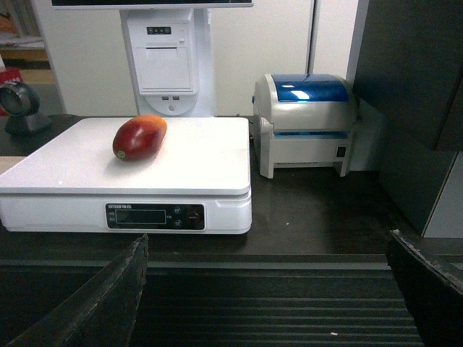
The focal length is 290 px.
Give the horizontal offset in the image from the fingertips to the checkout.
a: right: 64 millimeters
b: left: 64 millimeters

a: right: 64 millimeters

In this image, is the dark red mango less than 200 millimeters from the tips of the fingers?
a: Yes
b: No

b: No

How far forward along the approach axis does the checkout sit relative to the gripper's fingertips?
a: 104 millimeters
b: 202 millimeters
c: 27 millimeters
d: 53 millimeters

b: 202 millimeters

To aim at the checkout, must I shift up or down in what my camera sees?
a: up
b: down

b: down

